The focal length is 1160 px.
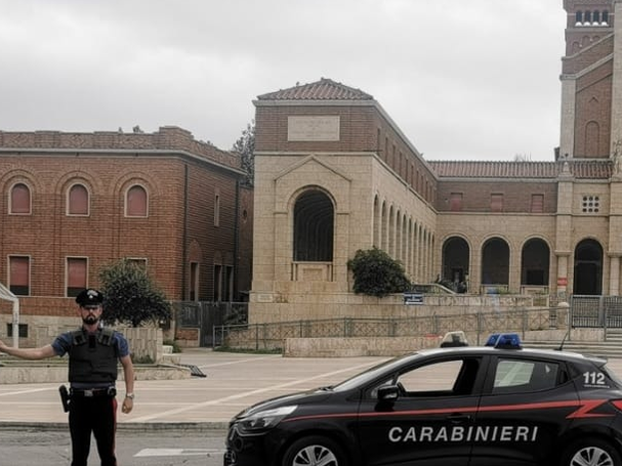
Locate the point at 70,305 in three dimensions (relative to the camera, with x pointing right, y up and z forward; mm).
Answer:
(-10721, -3253, 51425)

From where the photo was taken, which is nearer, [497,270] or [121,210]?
[121,210]

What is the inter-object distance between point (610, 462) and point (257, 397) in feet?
40.3

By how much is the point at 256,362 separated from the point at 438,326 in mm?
7144

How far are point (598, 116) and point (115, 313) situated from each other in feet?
134

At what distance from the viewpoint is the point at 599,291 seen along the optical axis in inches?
2890

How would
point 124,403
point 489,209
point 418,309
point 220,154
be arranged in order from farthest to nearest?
point 489,209 > point 220,154 > point 418,309 > point 124,403

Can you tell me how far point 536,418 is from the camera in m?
11.1

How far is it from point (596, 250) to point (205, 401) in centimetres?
5550

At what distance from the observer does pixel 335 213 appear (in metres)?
49.4

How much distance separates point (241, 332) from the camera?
4837 cm

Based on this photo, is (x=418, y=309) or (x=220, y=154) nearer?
(x=418, y=309)

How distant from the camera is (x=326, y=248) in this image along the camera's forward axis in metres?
74.6

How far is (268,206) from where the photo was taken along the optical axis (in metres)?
49.4

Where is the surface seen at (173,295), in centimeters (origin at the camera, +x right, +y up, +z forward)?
(-609, -278, 5153)

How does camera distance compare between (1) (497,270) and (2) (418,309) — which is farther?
(1) (497,270)

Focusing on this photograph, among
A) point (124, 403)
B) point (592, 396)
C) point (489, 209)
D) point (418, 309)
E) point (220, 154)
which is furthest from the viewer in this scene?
point (489, 209)

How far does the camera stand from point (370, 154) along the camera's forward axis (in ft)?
161

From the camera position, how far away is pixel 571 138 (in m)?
74.9

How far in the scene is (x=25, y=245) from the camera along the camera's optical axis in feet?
172

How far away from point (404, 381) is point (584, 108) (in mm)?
66128

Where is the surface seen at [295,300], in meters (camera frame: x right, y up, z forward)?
(-0.66, -2.84, 49.18)

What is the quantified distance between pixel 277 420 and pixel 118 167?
1666 inches
